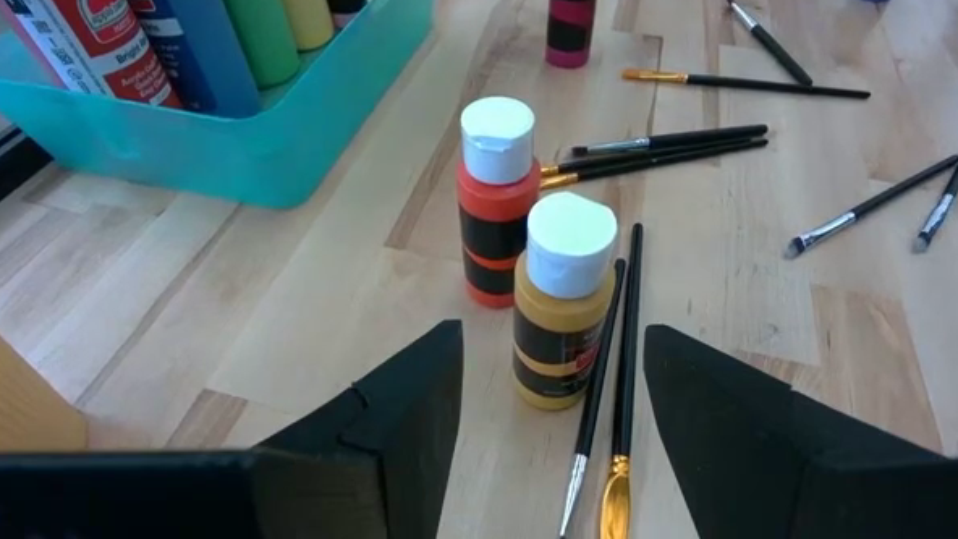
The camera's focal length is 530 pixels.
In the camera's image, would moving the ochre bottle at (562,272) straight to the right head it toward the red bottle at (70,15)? no
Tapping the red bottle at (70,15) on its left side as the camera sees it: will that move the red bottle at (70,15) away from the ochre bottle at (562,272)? no
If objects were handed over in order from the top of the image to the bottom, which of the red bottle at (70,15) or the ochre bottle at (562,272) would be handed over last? the ochre bottle
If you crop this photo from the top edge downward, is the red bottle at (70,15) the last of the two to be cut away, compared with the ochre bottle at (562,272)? no
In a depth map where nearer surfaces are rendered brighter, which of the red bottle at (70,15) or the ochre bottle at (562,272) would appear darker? the red bottle
